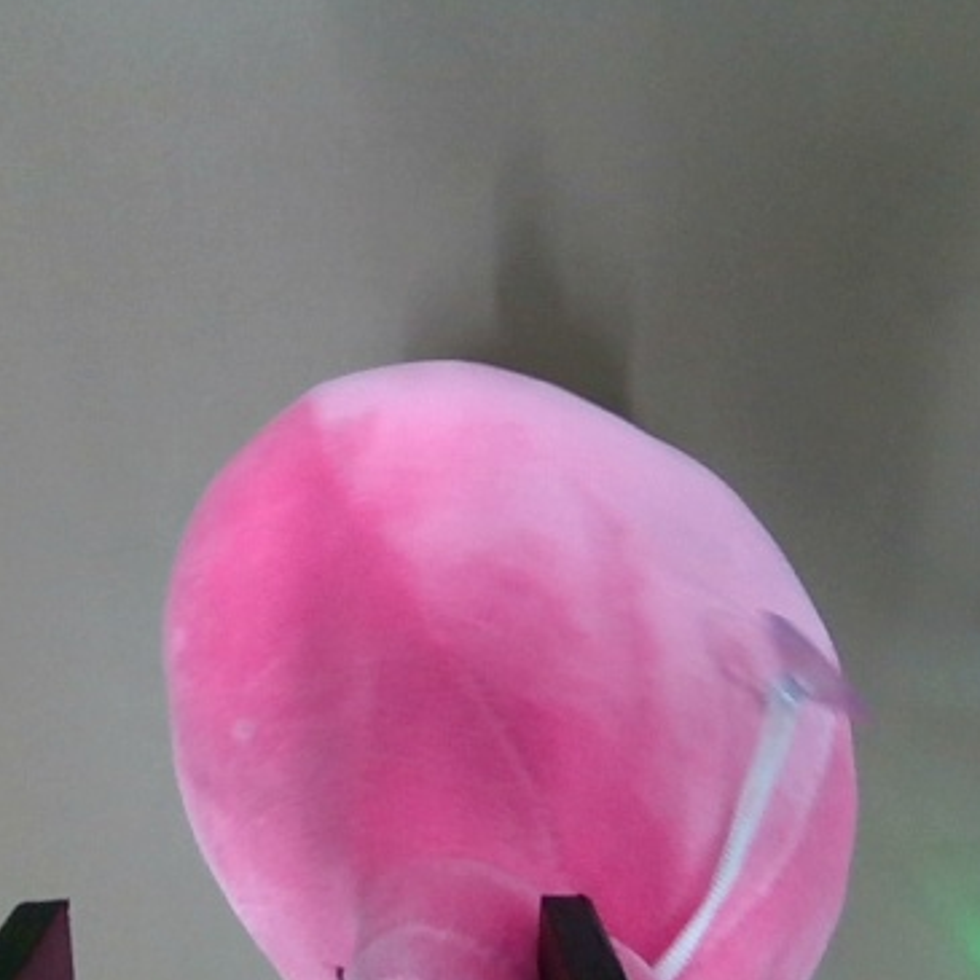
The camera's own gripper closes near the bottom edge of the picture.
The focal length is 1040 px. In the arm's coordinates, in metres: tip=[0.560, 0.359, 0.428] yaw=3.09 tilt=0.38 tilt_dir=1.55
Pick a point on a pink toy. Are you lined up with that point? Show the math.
Pink toy: pixel (500, 659)
Spot straight below the gripper: (303, 926)
Error right in the picture ≈ 0.035 m
Error up in the picture ≈ 0.027 m
Picture right, in the arm's axes = (cos(yaw), sin(yaw)) = (cos(3.09), sin(3.09)) = (-0.999, 0.052)
Picture up, in the arm's axes = (-sin(yaw), cos(yaw)) = (-0.052, -0.999)
Move = error right × picture right + error up × picture up = 0.035 × (-0.999, 0.052) + 0.027 × (-0.052, -0.999) = (-0.036, -0.025) m
Goal = tip + move = (0.560, 0.359) + (-0.036, -0.025) = (0.524, 0.334) m
Length of the move = √((-0.036)² + (-0.025)²) = 0.044 m
Lined up (within 0.02 m)? 0.044 ≥ 0.02, so no
